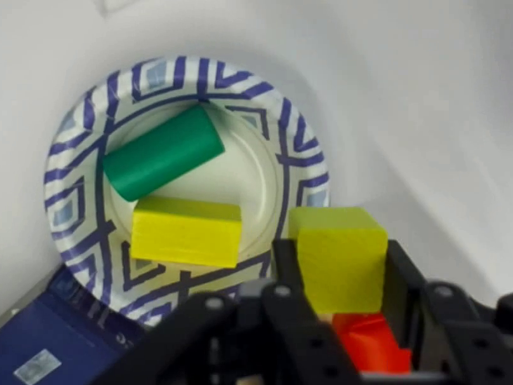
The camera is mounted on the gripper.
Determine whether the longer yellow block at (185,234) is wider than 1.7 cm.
yes

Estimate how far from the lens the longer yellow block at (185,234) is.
I'd say 26.4 cm.

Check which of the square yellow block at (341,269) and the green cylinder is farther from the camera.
The green cylinder, by depth.

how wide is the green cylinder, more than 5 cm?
no

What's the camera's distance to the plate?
28.1 cm or so.

